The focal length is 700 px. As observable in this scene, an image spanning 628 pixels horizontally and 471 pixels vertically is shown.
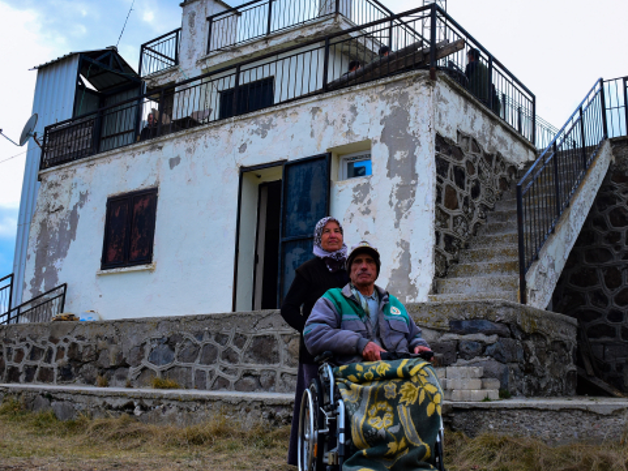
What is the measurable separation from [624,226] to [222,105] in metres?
7.75

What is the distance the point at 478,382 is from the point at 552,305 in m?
4.08

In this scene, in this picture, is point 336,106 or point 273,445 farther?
point 336,106

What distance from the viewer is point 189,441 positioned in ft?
17.5

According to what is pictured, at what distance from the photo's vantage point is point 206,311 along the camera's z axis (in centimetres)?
921

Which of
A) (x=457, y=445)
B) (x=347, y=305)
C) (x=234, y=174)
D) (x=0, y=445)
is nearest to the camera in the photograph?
(x=347, y=305)

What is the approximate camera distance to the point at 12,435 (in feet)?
20.9

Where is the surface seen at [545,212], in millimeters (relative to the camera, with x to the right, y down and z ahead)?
(2495, -254, 7444)

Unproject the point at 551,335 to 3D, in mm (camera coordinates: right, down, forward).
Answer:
(2112, 893, 6151)

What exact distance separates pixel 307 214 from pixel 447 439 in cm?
438

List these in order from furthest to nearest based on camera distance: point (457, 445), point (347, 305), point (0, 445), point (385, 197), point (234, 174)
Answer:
1. point (234, 174)
2. point (385, 197)
3. point (0, 445)
4. point (457, 445)
5. point (347, 305)

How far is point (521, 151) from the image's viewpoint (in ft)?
31.9

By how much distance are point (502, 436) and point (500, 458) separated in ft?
0.73

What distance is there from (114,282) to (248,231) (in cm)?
249

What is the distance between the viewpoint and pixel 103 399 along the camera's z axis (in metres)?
6.69

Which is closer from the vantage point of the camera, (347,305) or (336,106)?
(347,305)

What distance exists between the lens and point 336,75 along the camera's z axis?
12493 millimetres

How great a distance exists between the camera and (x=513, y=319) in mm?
5555

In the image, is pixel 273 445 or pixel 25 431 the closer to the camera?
pixel 273 445

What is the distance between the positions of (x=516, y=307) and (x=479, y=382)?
0.79m

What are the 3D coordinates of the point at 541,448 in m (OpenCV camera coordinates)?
(1.33, 1.25, 4.08)

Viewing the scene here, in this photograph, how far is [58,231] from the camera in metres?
11.7

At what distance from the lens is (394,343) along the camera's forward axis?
368 centimetres
